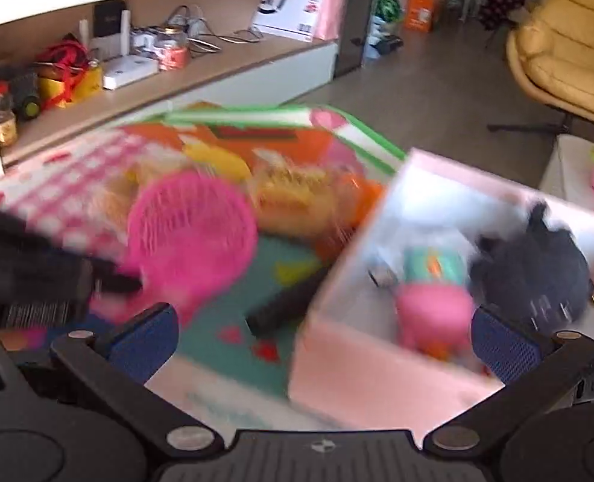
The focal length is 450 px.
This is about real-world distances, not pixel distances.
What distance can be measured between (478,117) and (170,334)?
226.8 centimetres

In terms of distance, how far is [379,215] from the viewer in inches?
10.39

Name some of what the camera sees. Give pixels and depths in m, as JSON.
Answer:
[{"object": "pink toy", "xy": [431, 311], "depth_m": 0.246}, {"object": "black plush", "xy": [534, 275], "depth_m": 0.233}, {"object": "strainer", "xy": [191, 239], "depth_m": 0.257}]

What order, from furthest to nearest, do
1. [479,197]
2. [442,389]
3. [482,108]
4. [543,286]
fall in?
[482,108]
[479,197]
[543,286]
[442,389]

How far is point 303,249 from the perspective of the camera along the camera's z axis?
326mm

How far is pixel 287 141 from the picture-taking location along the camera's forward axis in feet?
1.495

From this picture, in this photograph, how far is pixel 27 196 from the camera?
1.071 ft

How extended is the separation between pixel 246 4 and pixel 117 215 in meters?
1.815

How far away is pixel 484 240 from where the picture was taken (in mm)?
295

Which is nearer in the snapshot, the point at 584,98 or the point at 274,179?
the point at 274,179

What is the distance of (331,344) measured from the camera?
186 millimetres

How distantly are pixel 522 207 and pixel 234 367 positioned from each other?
230 millimetres

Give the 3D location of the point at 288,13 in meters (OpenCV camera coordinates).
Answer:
(-0.048, -1.005, 1.821)

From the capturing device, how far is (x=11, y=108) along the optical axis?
3.025ft

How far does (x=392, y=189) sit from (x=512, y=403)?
223mm

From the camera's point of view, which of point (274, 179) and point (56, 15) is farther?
point (56, 15)

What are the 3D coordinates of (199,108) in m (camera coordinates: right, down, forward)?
(-0.116, -0.153, 0.505)

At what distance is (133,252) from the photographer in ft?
0.809
